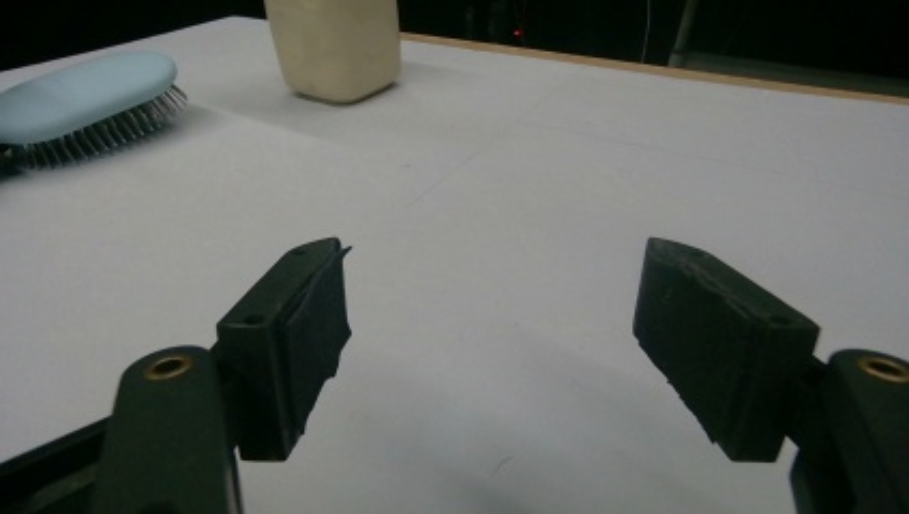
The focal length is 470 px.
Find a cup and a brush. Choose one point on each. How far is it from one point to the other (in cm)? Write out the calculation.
Cup: pixel (333, 43), depth ≈ 33.0 cm
Brush: pixel (86, 106), depth ≈ 29.4 cm
Gap across the image ≈ 15.9 cm
Depth gap = 33.0 - 29.4 = 3.6 cm
Distance = sqrt(gap across the image^2 + depth gap^2) = sqrt(15.9^2 + 3.6^2) = 16.3 cm
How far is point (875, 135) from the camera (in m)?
0.30
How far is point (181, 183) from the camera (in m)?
0.28
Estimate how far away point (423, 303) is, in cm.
19.1
